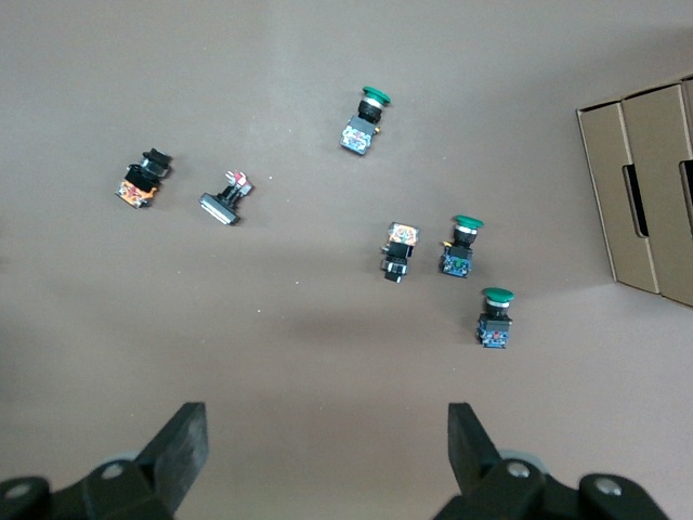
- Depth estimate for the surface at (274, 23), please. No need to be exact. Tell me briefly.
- Maybe 20 in.
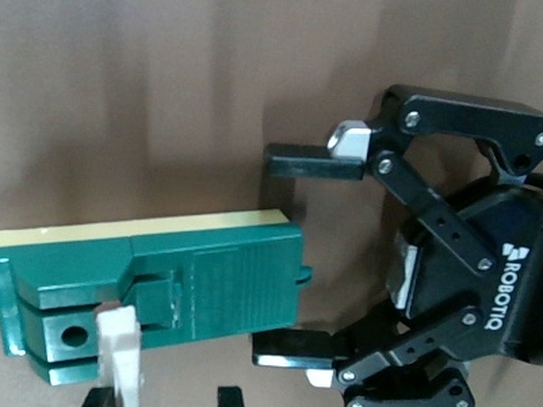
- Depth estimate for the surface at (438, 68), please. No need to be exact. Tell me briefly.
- Maybe 9 in.
